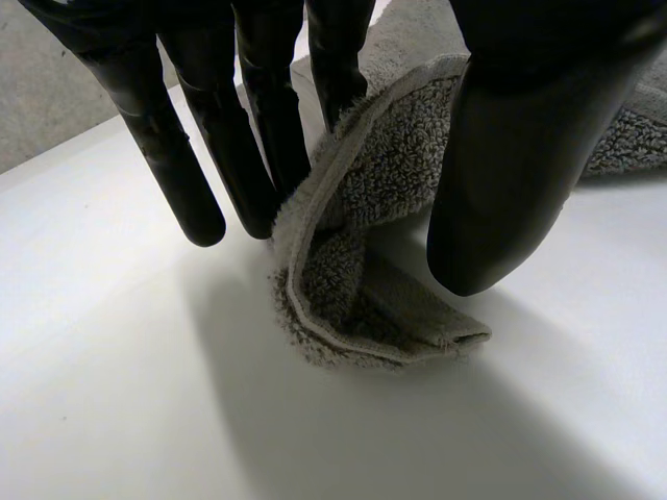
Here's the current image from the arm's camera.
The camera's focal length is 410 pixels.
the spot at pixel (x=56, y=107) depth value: 59.1 centimeters.
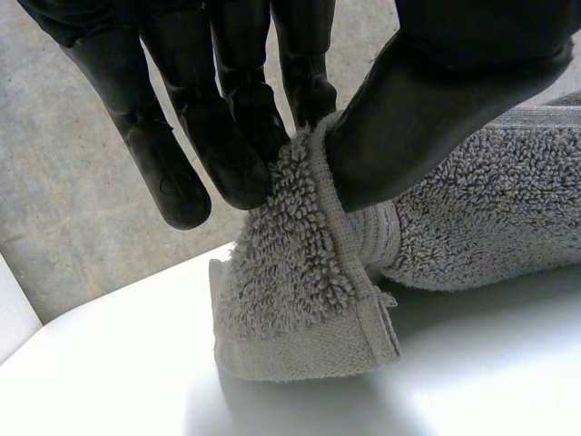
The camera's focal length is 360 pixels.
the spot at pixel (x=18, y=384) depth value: 36.1 centimeters.
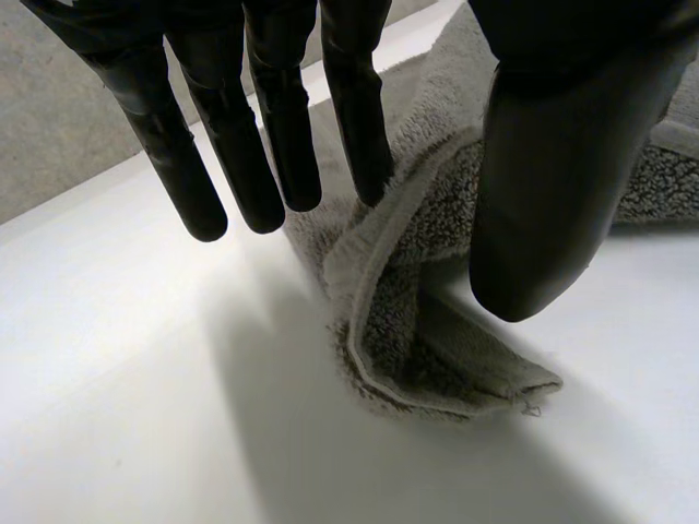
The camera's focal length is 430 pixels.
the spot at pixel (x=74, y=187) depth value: 61.2 centimeters.
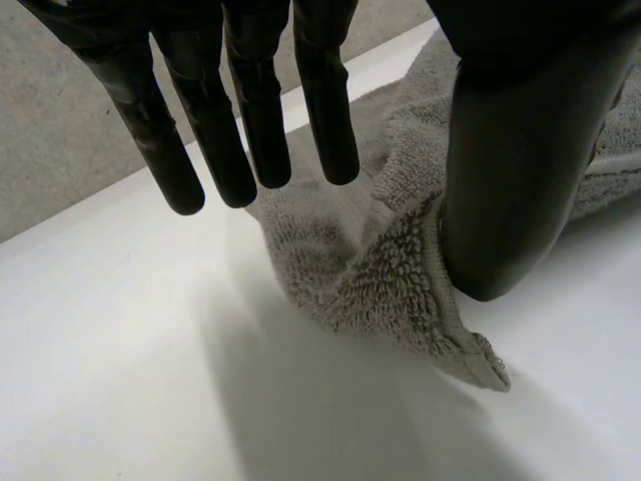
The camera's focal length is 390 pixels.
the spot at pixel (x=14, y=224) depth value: 61.7 centimeters.
